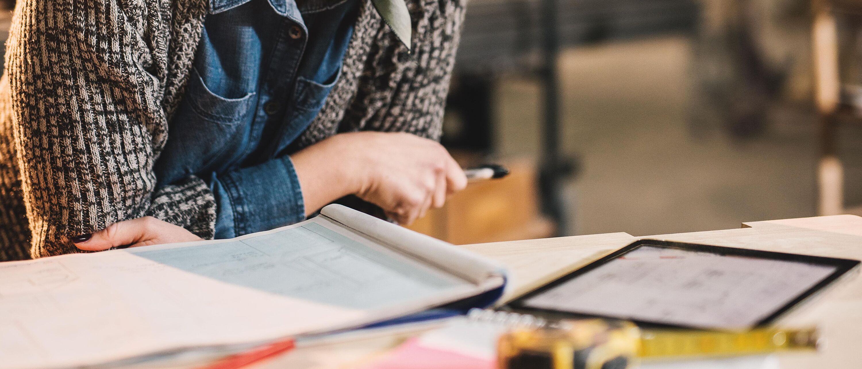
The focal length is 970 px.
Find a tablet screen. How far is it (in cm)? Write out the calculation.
Pixel: (683, 288)
Edges: (521, 303), (833, 272)
Apparent span = sqrt((833 - 521)^2 + (303 - 272)^2) = 314 px
Physical span: about 21.4 cm
Depth = focal length * physical span / apparent span = 970 * 21.4 / 314 = 66.1 cm
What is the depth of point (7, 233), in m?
0.995
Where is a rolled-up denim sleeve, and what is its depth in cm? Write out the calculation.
Pixel: (257, 198)
Edges: (217, 211), (299, 185)
Apparent span = sqrt((299 - 217)^2 + (211 - 185)^2) = 86 px
Physical span: about 8.4 cm
Depth = focal length * physical span / apparent span = 970 * 8.4 / 86 = 94.7 cm
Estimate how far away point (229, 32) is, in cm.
90.6
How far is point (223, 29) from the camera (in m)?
0.902
